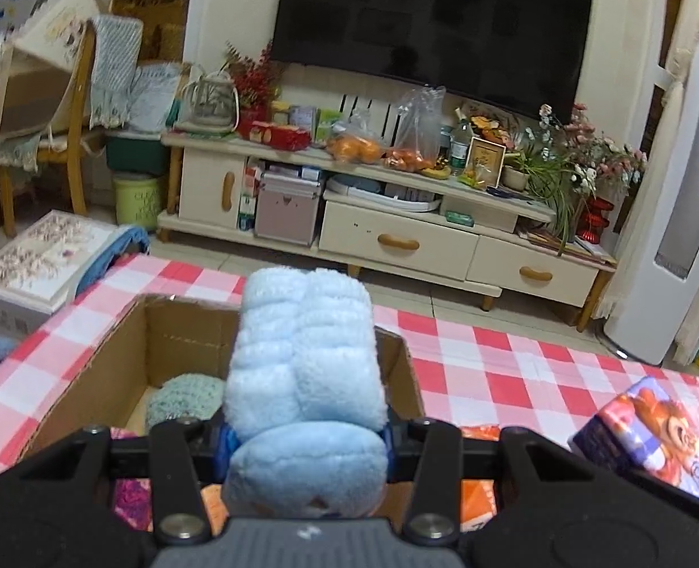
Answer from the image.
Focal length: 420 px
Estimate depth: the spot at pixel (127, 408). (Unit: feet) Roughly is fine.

1 ft

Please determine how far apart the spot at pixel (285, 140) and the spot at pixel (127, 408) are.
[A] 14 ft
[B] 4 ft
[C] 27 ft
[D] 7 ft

B

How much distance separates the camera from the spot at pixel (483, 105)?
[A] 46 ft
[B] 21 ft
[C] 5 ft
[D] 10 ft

C

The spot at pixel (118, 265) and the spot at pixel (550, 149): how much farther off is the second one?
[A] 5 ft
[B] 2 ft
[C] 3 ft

C

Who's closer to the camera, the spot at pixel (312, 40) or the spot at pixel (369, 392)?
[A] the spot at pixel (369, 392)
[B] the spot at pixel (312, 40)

A

